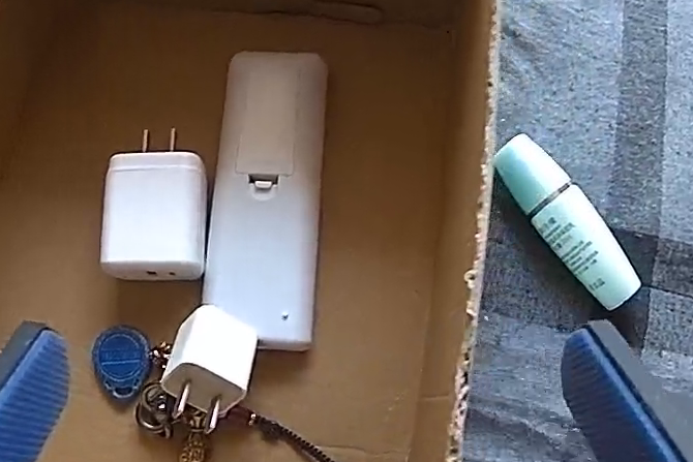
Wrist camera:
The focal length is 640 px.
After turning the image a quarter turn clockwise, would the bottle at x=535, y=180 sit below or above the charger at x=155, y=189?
below

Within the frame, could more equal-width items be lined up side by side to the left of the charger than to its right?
no

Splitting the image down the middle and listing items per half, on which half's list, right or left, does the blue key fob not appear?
right

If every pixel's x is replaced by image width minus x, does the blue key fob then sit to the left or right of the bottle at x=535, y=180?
right

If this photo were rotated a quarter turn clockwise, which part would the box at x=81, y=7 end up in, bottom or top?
top

